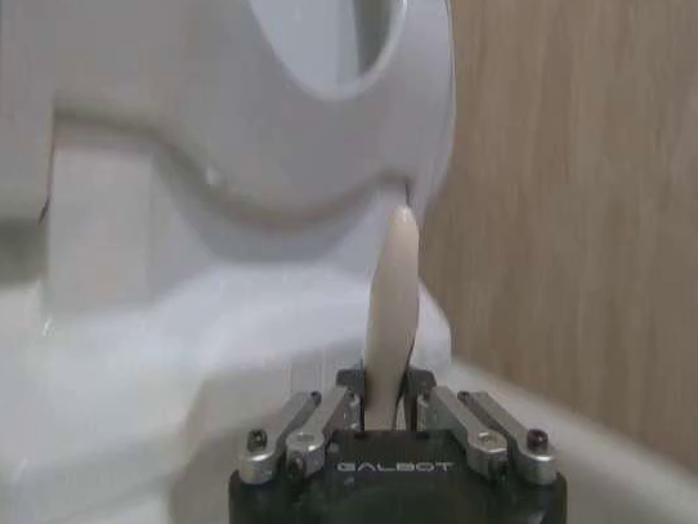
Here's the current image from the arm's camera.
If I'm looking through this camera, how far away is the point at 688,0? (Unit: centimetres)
The camera is 54 cm from the point at 688,0.
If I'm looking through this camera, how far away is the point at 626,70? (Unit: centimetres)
The camera is 60 cm from the point at 626,70.
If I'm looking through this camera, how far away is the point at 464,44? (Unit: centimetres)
The camera is 78 cm from the point at 464,44.
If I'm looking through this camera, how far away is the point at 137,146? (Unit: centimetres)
The camera is 26 cm from the point at 137,146.
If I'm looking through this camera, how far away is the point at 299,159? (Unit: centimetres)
The camera is 34 cm from the point at 299,159.
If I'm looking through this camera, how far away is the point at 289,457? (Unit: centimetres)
The camera is 12 cm from the point at 289,457.
